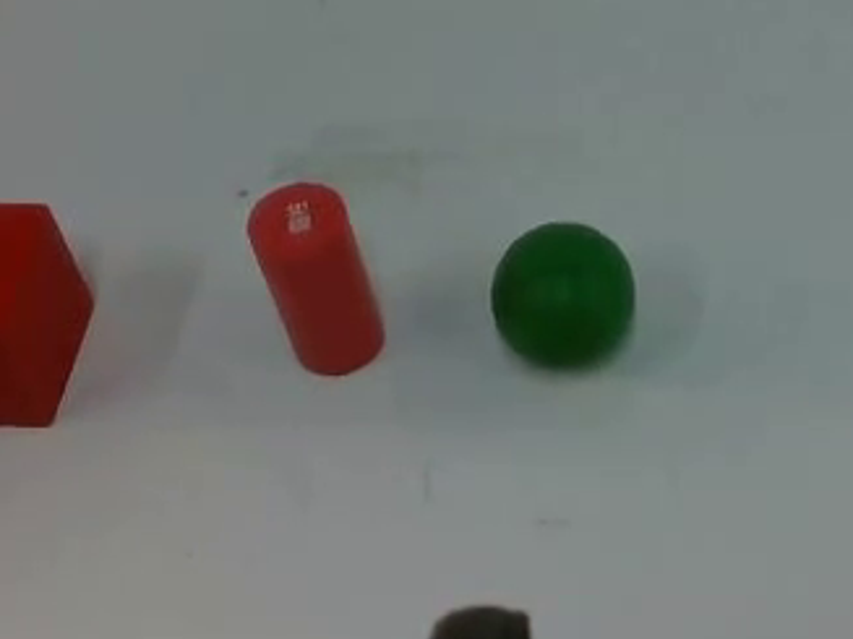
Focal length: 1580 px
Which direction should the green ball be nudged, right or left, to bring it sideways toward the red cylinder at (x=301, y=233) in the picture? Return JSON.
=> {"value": "left"}
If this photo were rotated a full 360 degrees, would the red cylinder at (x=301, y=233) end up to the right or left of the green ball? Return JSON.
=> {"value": "left"}
